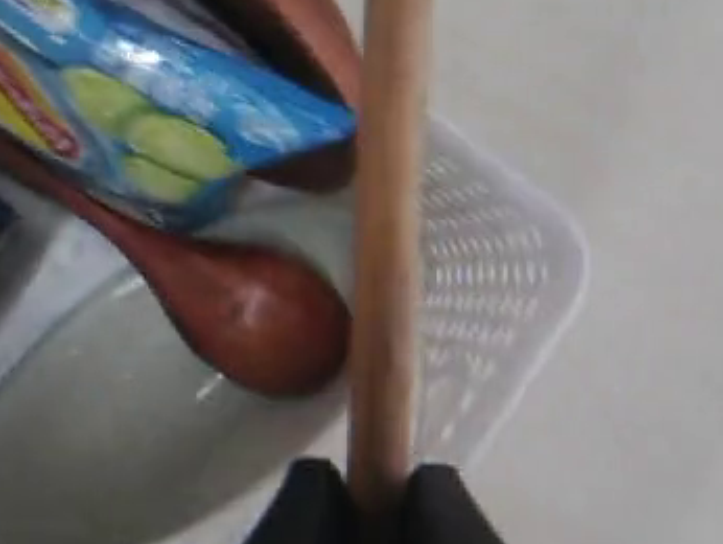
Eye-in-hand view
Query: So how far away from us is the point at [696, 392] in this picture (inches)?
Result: Roughly 13.7 in
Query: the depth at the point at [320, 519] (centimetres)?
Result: Roughly 9.9 cm
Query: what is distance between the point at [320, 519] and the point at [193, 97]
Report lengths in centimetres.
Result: Roughly 11.7 cm
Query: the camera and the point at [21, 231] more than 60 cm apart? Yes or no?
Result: No
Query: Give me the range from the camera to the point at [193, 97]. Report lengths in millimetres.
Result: Roughly 197 mm
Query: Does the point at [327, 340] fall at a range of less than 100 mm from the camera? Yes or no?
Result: No
